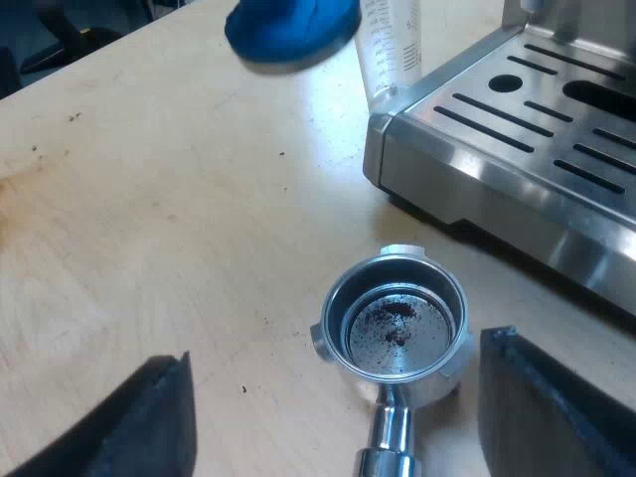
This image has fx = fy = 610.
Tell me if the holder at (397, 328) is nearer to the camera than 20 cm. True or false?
false

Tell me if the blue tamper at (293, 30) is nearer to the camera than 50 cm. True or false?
true

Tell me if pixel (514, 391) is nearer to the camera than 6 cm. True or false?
false

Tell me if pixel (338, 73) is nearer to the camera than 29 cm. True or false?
false

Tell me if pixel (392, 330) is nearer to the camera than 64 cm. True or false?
true

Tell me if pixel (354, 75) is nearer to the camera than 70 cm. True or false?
true

